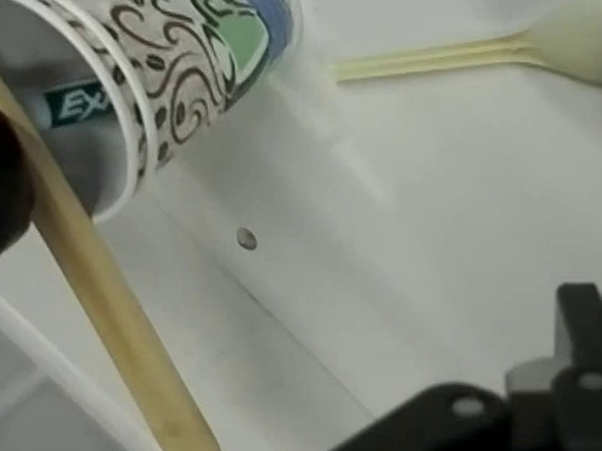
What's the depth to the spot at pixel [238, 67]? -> Roughly 35.6 cm.
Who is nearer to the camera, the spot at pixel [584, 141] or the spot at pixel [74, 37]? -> The closer one is the spot at pixel [74, 37].
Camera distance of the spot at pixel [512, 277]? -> Approximately 39.8 cm.
